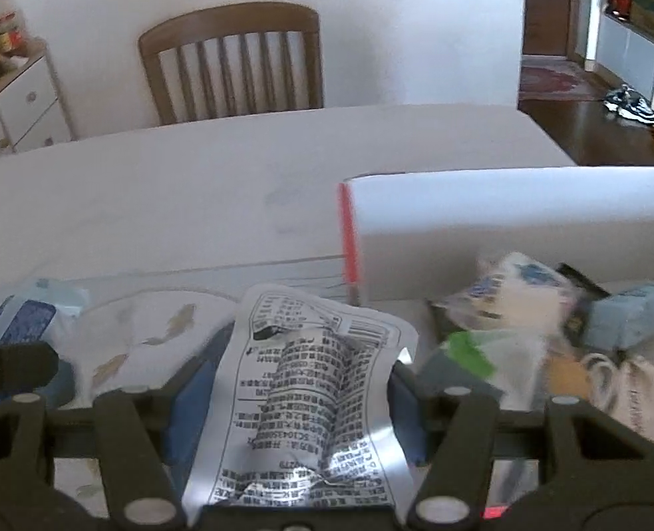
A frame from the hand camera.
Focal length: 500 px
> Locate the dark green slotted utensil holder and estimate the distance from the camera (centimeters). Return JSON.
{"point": null, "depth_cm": null}
> So how far away from us is the spot at pixel (530, 84) in this picture (centimeters)? No need to be exact. Return JSON.
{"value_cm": 247}
> depth of the silver foil pouch at (310, 398)
(in centimeters) No need to be exact. Return JSON.
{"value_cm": 13}
> What depth would a depth sensor at the camera report for the spot at pixel (54, 122) (centimeters)? No need to be exact. Return JSON.
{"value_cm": 117}
